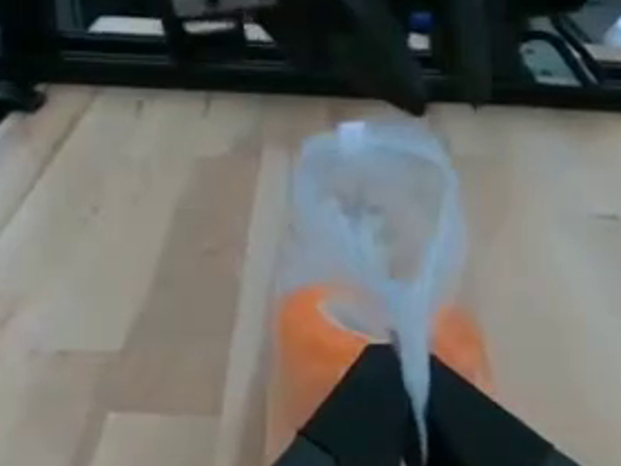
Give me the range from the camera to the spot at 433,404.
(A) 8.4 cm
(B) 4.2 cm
(A) 8.4 cm
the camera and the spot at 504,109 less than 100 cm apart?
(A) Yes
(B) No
(A) Yes
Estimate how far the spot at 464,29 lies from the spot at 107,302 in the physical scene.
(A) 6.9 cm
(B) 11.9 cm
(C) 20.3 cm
(C) 20.3 cm
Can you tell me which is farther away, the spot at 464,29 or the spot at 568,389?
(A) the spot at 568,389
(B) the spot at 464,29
(A) the spot at 568,389
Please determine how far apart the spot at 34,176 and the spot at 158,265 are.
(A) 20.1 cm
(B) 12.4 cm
(B) 12.4 cm
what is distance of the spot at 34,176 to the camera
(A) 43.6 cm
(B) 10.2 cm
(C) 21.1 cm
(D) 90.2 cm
(A) 43.6 cm
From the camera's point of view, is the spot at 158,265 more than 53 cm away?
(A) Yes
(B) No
(B) No
